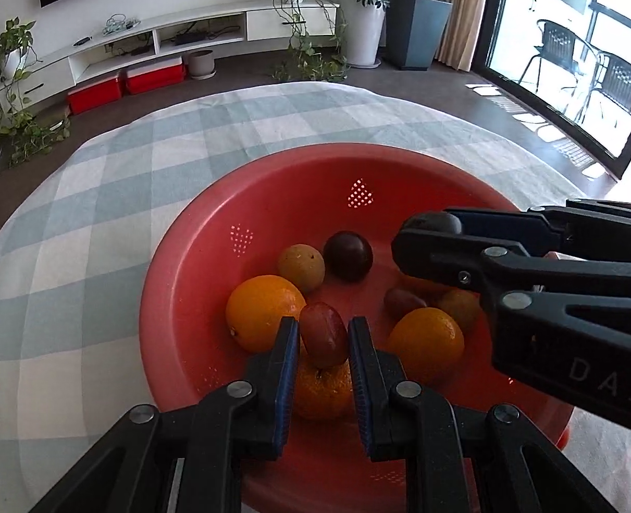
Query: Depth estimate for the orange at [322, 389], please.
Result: Approximately 12.7 cm.
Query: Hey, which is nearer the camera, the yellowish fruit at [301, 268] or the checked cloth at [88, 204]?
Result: The yellowish fruit.
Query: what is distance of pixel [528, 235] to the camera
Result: Approximately 11.5 cm.
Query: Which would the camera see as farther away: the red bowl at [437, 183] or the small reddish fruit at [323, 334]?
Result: The red bowl.
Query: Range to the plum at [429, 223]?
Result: Approximately 12.4 cm.
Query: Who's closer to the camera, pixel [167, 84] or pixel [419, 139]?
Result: Pixel [419, 139].
